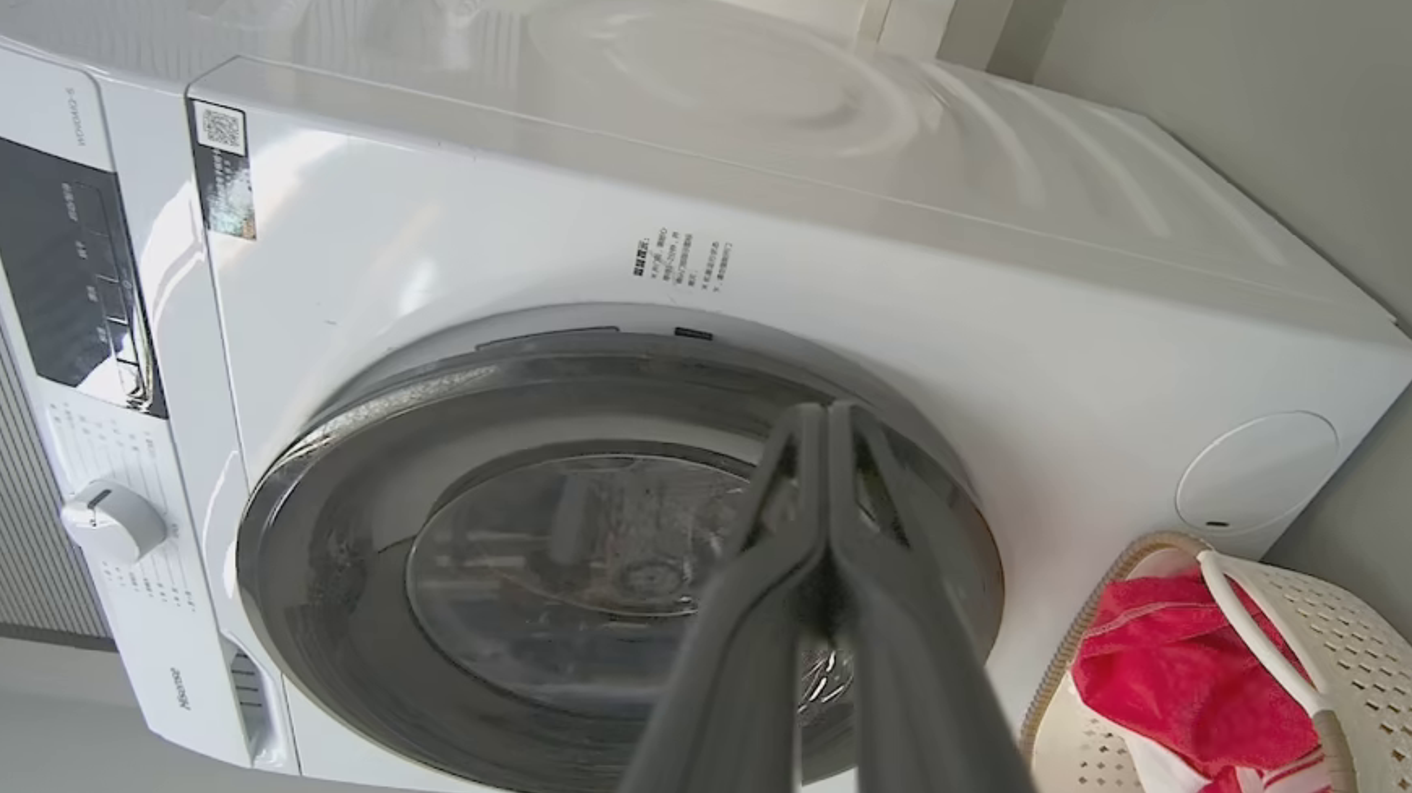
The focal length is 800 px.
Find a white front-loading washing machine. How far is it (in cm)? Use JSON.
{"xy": [458, 216], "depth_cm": 38.4}
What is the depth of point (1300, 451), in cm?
51.2
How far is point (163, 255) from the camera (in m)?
0.38
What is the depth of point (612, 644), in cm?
58.8
